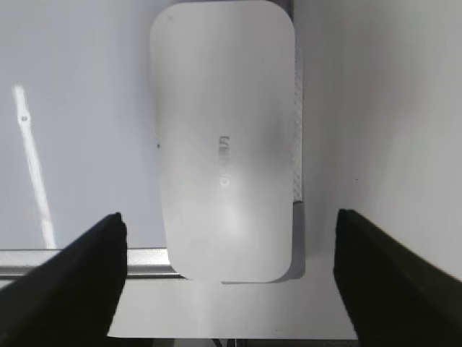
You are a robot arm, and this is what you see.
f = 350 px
Is the eraser located at [224, 137] at a distance of less than 2 centimetres from the tips of the gripper fingers? (Y/N)
N

